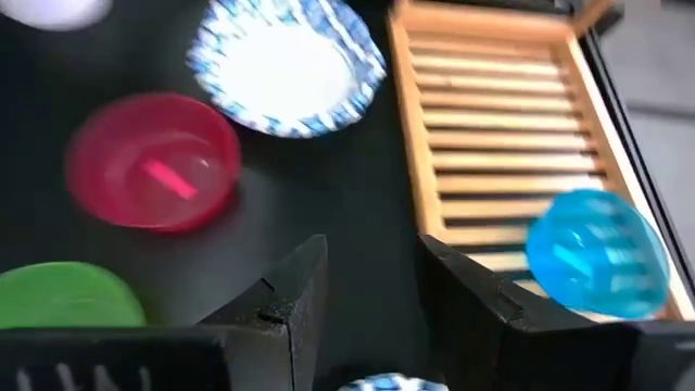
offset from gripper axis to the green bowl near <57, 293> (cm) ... left by 21.6, down by 9.6
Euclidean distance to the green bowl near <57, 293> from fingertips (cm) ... 26.2
